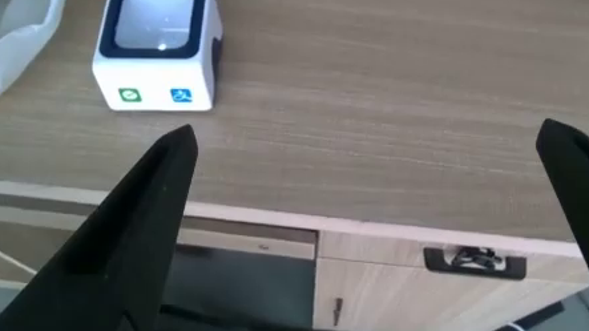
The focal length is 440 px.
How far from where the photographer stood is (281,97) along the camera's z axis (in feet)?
1.389

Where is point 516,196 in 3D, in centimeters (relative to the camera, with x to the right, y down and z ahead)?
(20.2, 2.8, 38.0)

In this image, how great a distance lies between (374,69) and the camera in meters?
0.444

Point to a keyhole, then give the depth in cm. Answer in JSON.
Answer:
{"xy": [479, 261], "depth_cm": 41.6}

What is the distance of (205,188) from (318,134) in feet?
0.366

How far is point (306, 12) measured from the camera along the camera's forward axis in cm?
48.4

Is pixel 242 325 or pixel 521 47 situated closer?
pixel 521 47

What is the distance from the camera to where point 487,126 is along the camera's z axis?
0.413 m

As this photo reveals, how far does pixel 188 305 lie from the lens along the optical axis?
101.5 centimetres

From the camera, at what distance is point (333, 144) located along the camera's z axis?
1.309 ft

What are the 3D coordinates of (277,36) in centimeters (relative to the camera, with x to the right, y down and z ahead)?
(-1.7, -13.7, 46.4)

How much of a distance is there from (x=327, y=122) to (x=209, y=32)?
13.6cm

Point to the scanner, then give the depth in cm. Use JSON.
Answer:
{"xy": [156, 44], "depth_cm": 39.1}

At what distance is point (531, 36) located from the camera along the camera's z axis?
47.7cm

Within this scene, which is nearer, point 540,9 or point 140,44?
point 140,44

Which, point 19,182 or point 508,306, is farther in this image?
point 508,306

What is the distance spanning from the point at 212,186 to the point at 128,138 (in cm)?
9.0

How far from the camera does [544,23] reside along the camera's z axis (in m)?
0.489

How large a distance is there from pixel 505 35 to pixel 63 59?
46.9 cm
